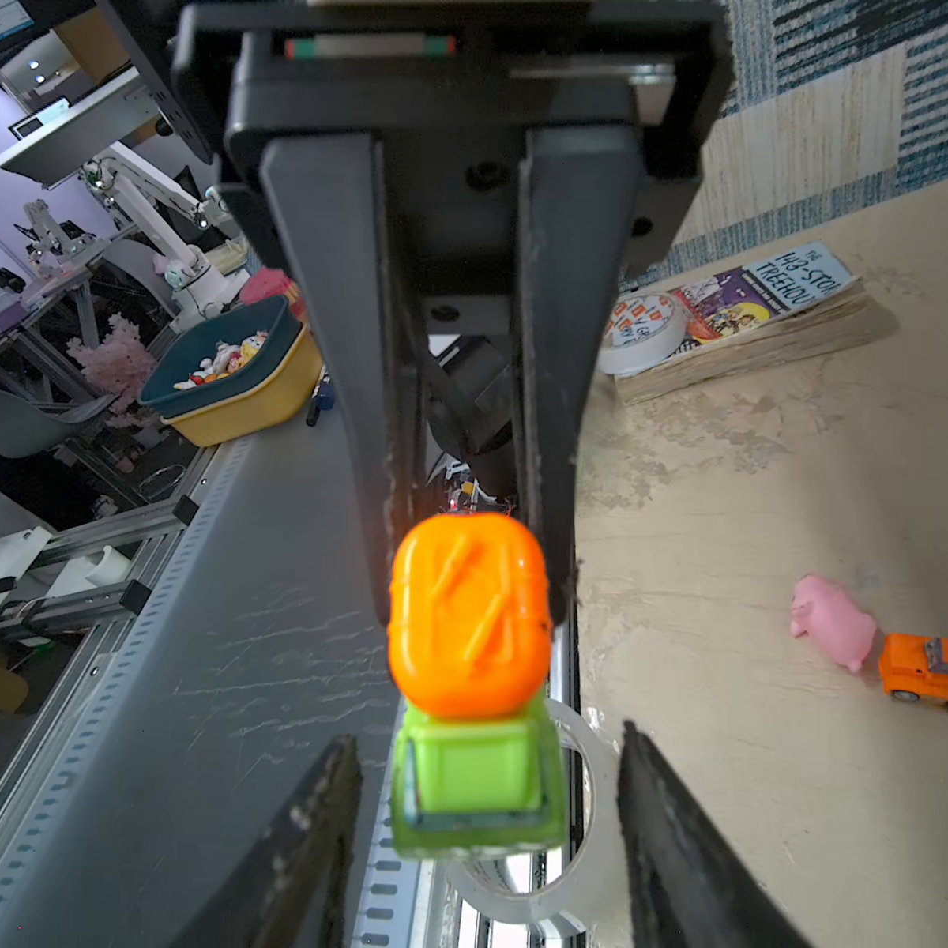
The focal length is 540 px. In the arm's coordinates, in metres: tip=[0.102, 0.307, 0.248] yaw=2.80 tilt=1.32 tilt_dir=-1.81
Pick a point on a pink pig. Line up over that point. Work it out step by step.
Pink pig: pixel (826, 614)
Where the gripper would land: (483, 772)
Error right in the image ~ 0.111 m
Error up in the image ~ 0.123 m
Image right, in the arm's axes = (cos(yaw), sin(yaw)) = (cos(2.80), sin(2.80)) = (-0.942, 0.335)
Image up, in the arm's axes = (-sin(yaw), cos(yaw)) = (-0.335, -0.942)
Move = error right * image right + error up * image up = 0.111 * (-0.942, 0.335) + 0.123 * (-0.335, -0.942) = (-0.146, -0.079) m
Goal = tip + move = (0.102, 0.307) + (-0.146, -0.079) = (-0.044, 0.228) m
Length of the move = sqrt((-0.146)**2 + (-0.079)**2) = 0.166 m
Lined up before the move (within 0.02 m)? 0.166 >= 0.02, so no
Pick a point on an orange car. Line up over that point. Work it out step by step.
Orange car: pixel (942, 669)
Where the gripper would land: (483, 772)
Error right in the image ~ 0.145 m
Error up in the image ~ 0.087 m
Image right, in the arm's axes = (cos(yaw), sin(yaw)) = (cos(2.80), sin(2.80)) = (-0.942, 0.335)
Image up, in the arm's axes = (-sin(yaw), cos(yaw)) = (-0.335, -0.942)
Move = error right * image right + error up * image up = 0.145 * (-0.942, 0.335) + 0.087 * (-0.335, -0.942) = (-0.166, -0.033) m
Goal = tip + move = (0.102, 0.307) + (-0.166, -0.033) = (-0.064, 0.274) m
Length of the move = sqrt((-0.166)**2 + (-0.033)**2) = 0.169 m
Lined up before the move (within 0.02 m)? 0.169 >= 0.02, so no
